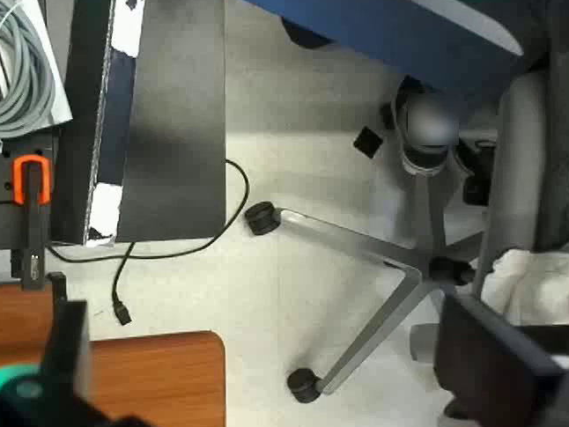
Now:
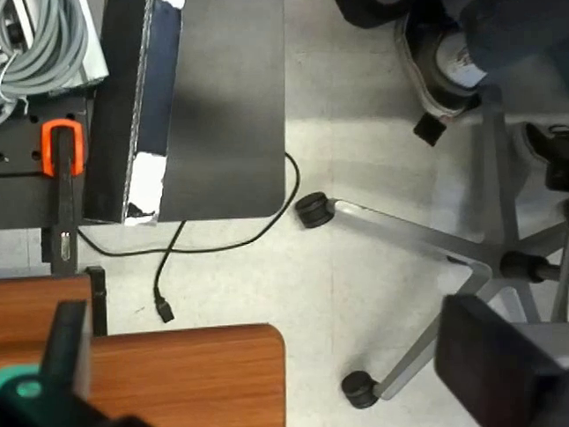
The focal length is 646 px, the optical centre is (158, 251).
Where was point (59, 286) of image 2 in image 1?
[24, 293]
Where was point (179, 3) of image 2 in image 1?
[133, 52]
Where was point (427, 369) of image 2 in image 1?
[368, 365]
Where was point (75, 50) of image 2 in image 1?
[44, 101]
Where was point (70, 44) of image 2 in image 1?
[39, 95]
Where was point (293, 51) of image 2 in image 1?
[243, 69]
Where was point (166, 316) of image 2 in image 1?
[124, 319]
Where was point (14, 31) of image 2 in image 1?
out of view
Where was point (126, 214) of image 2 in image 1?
[87, 237]
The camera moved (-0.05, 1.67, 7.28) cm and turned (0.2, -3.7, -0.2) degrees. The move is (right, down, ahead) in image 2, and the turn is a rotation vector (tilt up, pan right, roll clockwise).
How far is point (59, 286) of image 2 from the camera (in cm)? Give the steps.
Match in image 1: (24, 293)
Lens distortion: small
With the camera's turn undone = (24, 293) rotated by (-0.2, 3.7, 0.2) degrees = (67, 294)
Parallax in x = 67 - 59 = 8 px, too small to triangulate
Depth by eye: about 115.0 cm
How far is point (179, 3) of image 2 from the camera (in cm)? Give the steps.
Match in image 1: (133, 52)
Lens distortion: small
With the camera's turn undone = (133, 52) rotated by (-0.2, 3.7, 0.2) degrees = (175, 55)
Parallax in y = 55 - 3 = 52 px
Pixels from centre = 55 - 251 = -196 px
Depth = (focal length * move down - pixels from centre * move ahead) / parallax = (646 * 1.67 - (-196) * 7.28) / 52 = (1078.82 - (-1426.88)) / 52 = 2505.7 / 52 = 48.2 cm
